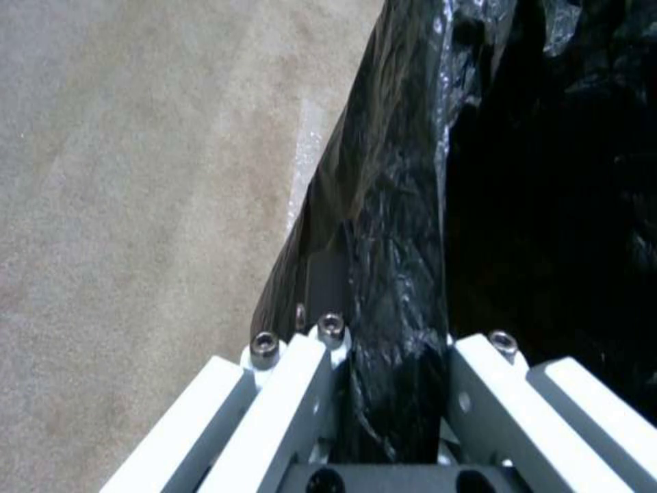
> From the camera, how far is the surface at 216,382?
7.6 cm.
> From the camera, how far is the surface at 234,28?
69.3 cm.
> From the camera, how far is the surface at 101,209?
44.8 cm.
